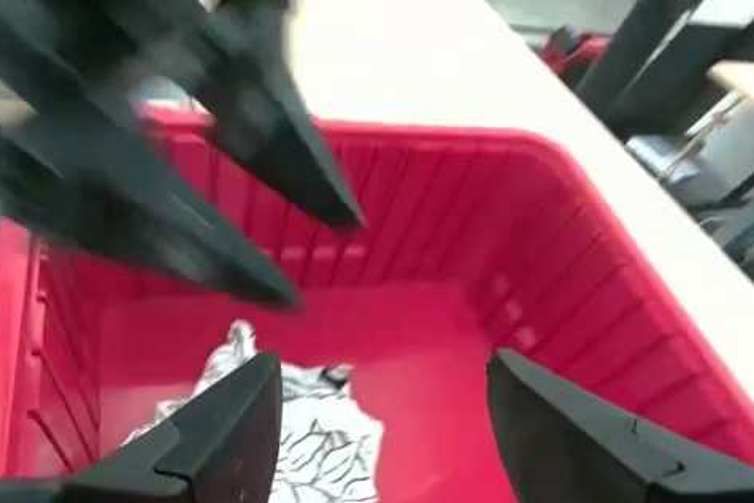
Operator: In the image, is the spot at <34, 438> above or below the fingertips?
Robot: Below.
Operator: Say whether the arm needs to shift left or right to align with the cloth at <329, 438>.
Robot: Left.
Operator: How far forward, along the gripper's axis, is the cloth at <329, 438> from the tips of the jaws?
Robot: 259 millimeters.
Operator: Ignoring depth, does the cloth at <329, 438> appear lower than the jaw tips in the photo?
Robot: Yes.
